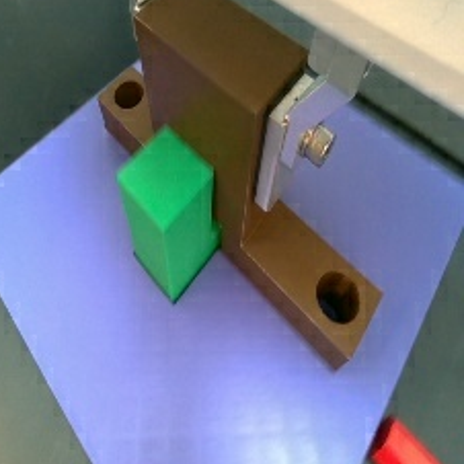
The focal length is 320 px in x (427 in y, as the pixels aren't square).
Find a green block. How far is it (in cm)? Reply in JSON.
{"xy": [165, 208], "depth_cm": 13.1}
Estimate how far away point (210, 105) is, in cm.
11.5
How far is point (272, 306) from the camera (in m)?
0.167
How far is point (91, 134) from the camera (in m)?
0.221
